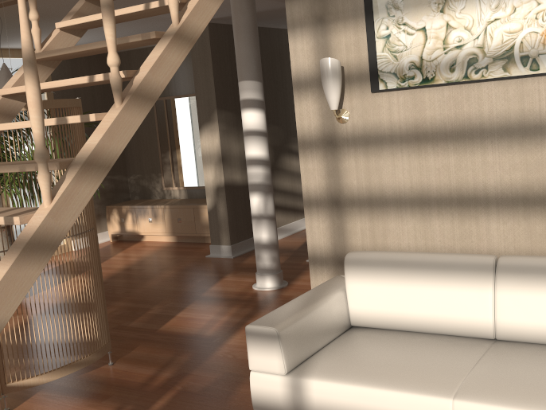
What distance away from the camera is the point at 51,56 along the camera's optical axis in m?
3.47

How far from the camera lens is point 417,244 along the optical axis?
3734mm

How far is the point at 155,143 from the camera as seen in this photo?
893cm

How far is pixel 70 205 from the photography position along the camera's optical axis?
2.59 m

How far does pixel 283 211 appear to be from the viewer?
26.6ft

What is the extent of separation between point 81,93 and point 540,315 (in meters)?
6.86

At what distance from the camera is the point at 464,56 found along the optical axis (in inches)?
135

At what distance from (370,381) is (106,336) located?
6.77 feet

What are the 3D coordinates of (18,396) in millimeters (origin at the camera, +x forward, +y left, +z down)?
(4009, 1440, 1081)

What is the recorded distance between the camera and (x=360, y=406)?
277 centimetres

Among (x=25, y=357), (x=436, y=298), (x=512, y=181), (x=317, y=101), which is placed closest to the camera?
(x=436, y=298)

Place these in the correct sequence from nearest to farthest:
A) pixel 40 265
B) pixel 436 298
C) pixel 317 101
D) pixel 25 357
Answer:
pixel 40 265, pixel 436 298, pixel 317 101, pixel 25 357

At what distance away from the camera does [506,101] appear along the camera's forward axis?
3373 millimetres

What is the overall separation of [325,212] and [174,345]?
56.4 inches

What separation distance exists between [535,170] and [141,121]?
1853 millimetres

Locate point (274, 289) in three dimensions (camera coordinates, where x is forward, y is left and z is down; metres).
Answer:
(5.80, -0.01, 0.69)

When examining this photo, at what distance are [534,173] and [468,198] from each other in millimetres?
342

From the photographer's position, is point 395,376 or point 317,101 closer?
point 395,376

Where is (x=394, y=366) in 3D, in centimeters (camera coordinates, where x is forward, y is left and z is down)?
(288, -49, 65)

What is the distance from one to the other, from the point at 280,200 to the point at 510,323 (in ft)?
16.9

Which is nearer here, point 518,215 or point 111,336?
point 518,215

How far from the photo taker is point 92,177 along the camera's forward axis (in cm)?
268

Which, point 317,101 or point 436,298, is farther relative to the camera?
point 317,101
